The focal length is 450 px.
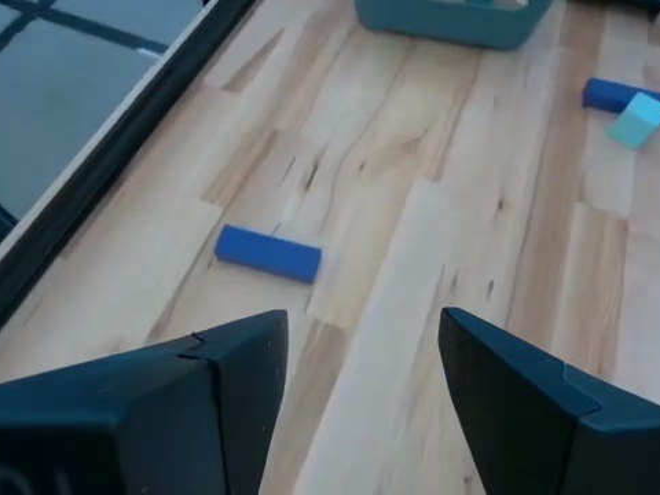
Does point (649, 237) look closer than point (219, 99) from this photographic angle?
Yes

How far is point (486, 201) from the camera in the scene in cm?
36.9

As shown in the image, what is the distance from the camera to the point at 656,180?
1.271ft

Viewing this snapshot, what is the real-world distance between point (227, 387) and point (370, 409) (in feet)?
0.783

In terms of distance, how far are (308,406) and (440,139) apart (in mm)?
254

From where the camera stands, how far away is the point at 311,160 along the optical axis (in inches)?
15.01

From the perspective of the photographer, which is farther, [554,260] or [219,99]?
[219,99]

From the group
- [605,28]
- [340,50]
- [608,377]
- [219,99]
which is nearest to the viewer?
[608,377]

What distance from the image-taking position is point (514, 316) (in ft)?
1.056

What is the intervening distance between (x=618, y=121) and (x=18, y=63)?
1.915 meters

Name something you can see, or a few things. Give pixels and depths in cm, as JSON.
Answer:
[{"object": "dark blue bar", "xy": [270, 253], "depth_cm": 32.4}]

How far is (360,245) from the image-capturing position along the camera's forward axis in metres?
0.344

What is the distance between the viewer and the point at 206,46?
0.430 m

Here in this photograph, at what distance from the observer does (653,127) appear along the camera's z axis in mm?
382

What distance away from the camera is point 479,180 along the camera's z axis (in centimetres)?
37.8

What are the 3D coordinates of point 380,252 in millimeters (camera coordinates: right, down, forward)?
(38, 4, 342)

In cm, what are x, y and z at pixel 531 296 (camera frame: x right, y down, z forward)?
(14.9, 3.6, 33.0)

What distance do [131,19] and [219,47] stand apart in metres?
1.601
